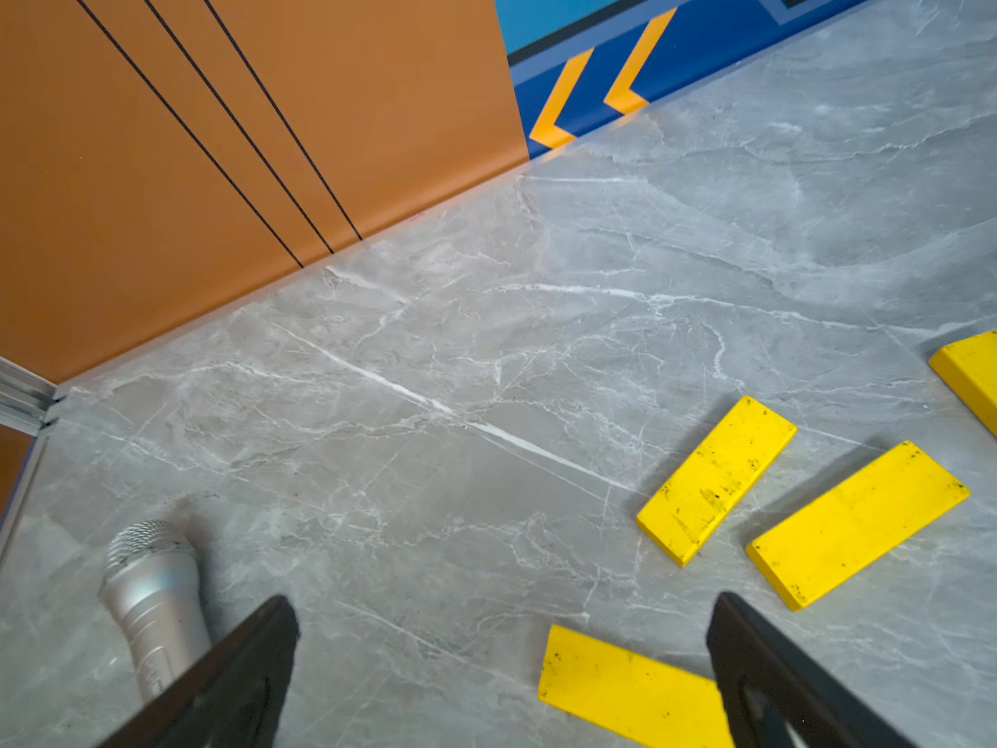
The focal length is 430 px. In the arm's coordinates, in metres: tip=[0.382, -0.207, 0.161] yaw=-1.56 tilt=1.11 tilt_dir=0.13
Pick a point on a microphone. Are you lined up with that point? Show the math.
Microphone: pixel (151, 579)
Spot straight below the gripper: (573, 661)
Offset right in the picture: about -0.244 m
Offset up in the picture: about 0.043 m
Picture right, in the arm's axes = (cos(yaw), sin(yaw)) = (cos(-1.56), sin(-1.56)) = (0.011, -1.000)
Picture up, in the arm's axes = (-sin(yaw), cos(yaw)) = (1.000, 0.011)
Move = offset right * picture right + offset up * picture up = -0.244 * (0.011, -1.000) + 0.043 * (1.000, 0.011) = (0.040, 0.244) m
New position = tip + move = (0.382, -0.207) + (0.040, 0.244) = (0.422, 0.037) m
Distance to move = sqrt(0.040^2 + 0.244^2) = 0.247 m
Lined up (within 0.02 m)? 0.247 >= 0.02, so no
